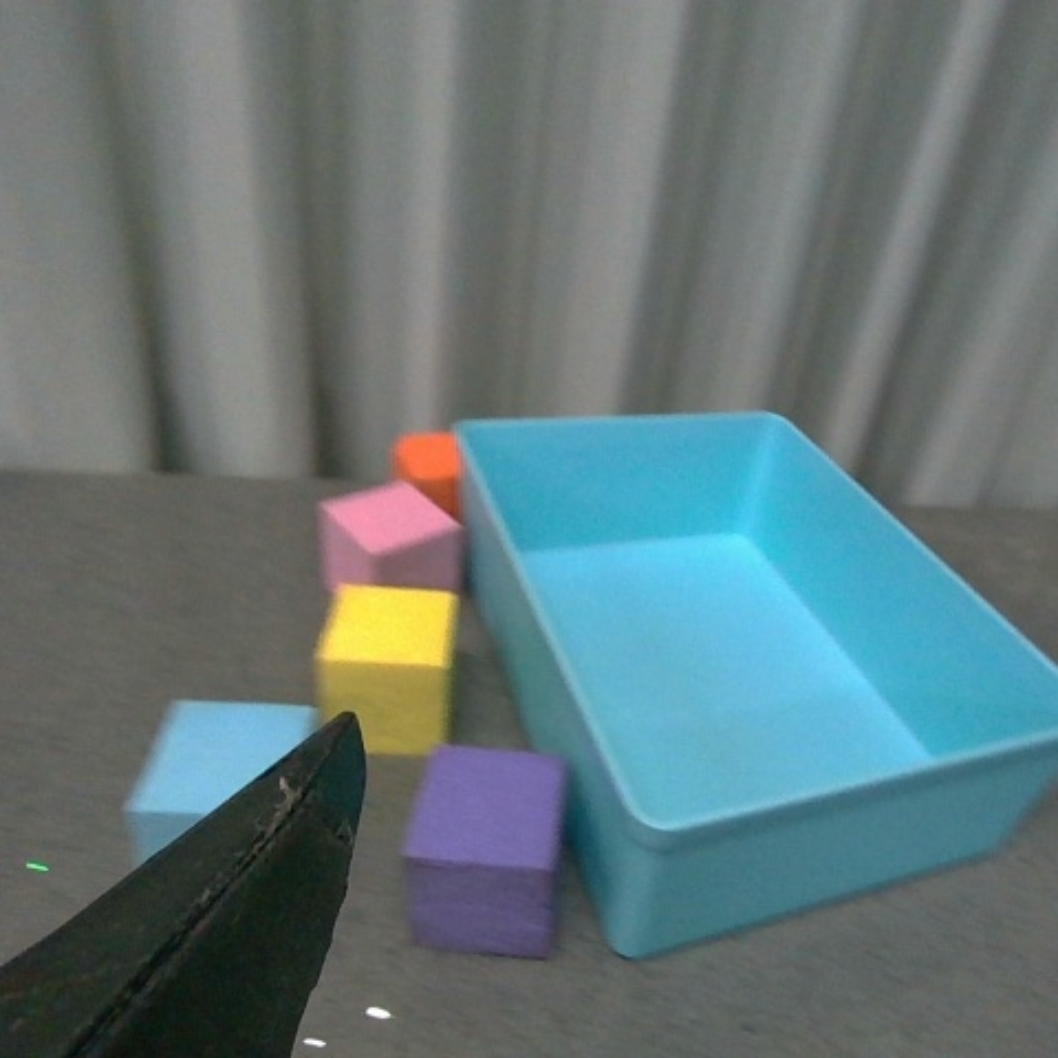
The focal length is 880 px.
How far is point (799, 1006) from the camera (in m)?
0.369
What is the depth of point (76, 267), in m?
0.551
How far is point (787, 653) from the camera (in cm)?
56.9
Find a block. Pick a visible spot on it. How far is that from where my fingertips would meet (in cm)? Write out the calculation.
Where the fingertips would meet: at (704, 737), depth ≈ 10.0 cm
Block: at (386, 638), depth ≈ 43.0 cm
Ahead = object depth - fingertip depth = 43.0 - 10.0 = 33.0 cm
Right of the fingertips ≈ -13.0 cm
Down from the fingertips ≈ 2.6 cm
Total distance = √(ahead² + right² + down²) = √(33.0² + (-13.0)² + 2.6²) = 35.6 cm
